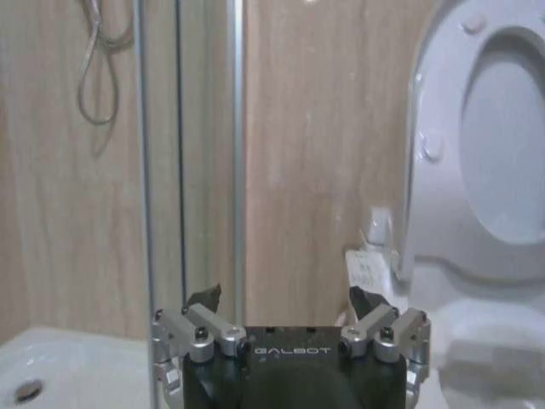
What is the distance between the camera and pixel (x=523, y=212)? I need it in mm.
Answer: 553
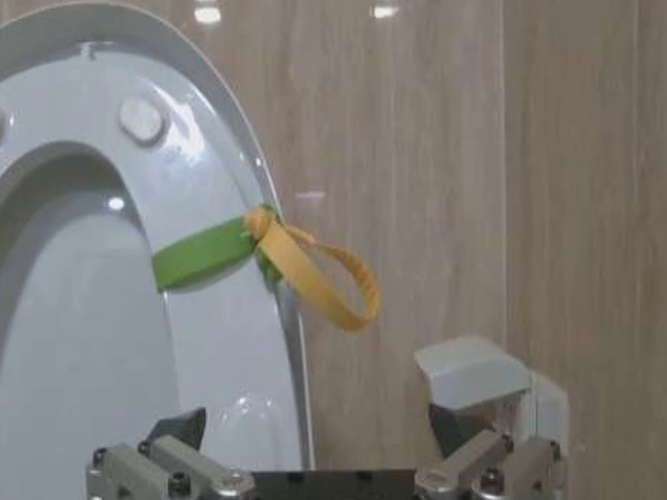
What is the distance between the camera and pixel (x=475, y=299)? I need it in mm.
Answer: 695
